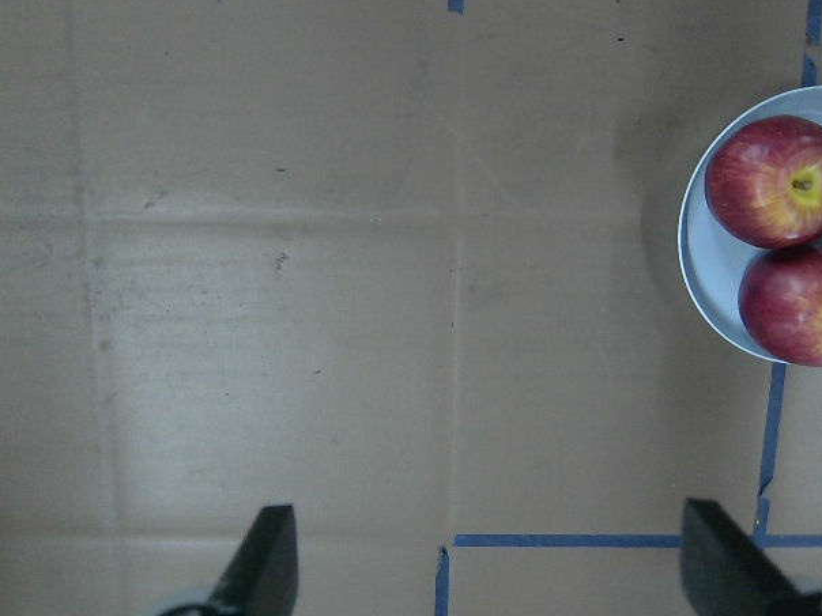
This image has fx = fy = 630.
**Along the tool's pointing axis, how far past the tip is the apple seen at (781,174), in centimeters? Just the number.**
21.1

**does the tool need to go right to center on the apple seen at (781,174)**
yes

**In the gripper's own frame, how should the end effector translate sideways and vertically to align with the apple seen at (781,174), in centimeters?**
right by 18.1, up by 10.3

